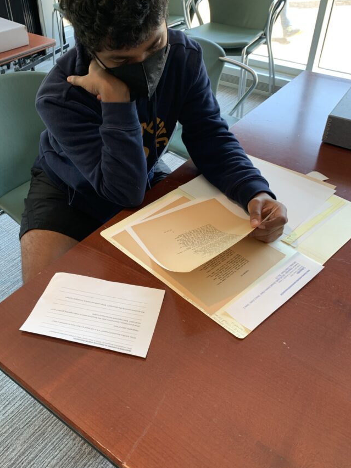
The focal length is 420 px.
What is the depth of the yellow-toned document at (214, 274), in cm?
82.2
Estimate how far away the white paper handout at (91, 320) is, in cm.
74.2
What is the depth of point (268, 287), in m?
0.780
